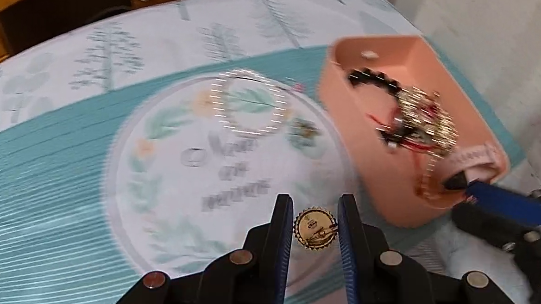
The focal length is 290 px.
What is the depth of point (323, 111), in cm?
26.9
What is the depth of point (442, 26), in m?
0.37
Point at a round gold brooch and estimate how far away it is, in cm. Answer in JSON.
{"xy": [316, 228], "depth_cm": 12.5}
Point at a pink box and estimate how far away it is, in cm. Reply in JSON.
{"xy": [387, 170], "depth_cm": 20.1}
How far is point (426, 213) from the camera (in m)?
0.19
